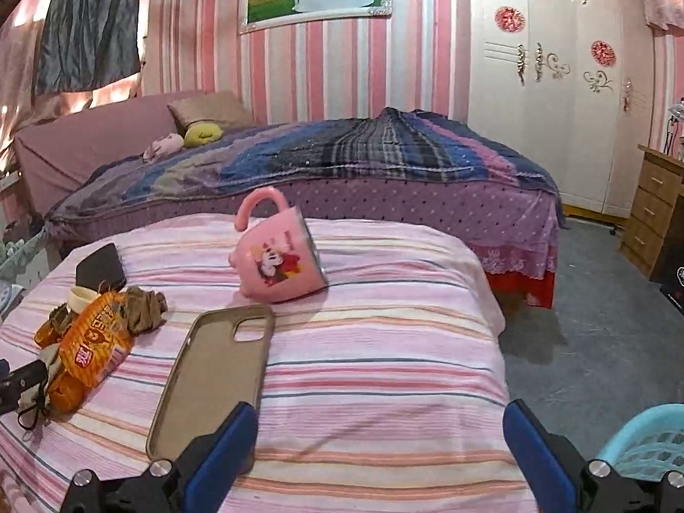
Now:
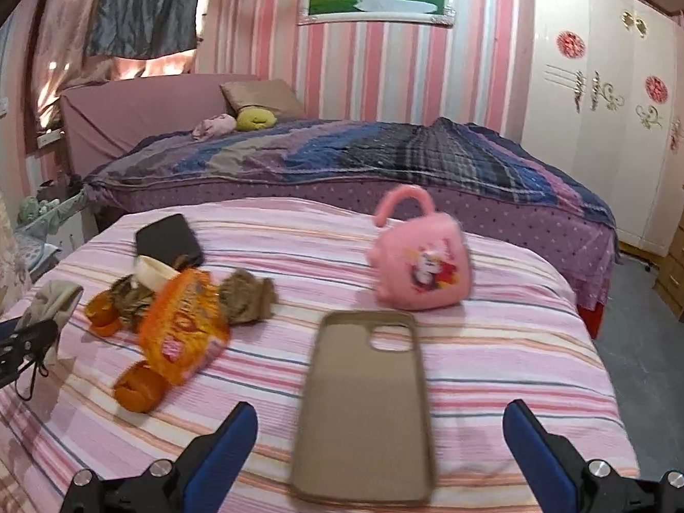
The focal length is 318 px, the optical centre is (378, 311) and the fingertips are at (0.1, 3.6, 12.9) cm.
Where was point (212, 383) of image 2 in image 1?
[116, 382]
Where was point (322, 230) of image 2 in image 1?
[219, 240]
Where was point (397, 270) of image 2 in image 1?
[250, 267]
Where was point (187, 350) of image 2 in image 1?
[94, 358]
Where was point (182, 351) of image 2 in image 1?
[90, 358]
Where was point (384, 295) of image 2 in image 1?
[245, 292]
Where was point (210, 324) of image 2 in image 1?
[116, 335]
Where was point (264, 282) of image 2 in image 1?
[149, 296]
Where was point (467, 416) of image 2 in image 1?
[294, 396]
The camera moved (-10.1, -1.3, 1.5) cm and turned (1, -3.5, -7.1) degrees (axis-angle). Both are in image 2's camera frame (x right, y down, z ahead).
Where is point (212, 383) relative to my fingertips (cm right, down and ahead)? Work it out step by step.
Same point in image 1: (116, 382)
Lens distortion: too large to triangulate
Depth by eye ≈ 19.0 cm
Right of the camera ≈ -11.3 cm
Down from the camera ≈ 4.9 cm
Offset = (right, down, depth) − fingertips = (-11.3, 4.9, 19.0) − (0.1, 3.6, 12.9) = (-11.4, 1.3, 6.1) cm
Between the fingers? no
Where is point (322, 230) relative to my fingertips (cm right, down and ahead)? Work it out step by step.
Same point in image 1: (219, 240)
Lens distortion: too large to triangulate
Depth by eye ≈ 35.5 cm
Right of the camera ≈ -6.5 cm
Down from the camera ≈ -9.4 cm
Offset = (right, down, depth) − fingertips = (-6.5, -9.4, 35.5) − (0.1, 3.6, 12.9) = (-6.6, -13.0, 22.6) cm
Between the fingers? no
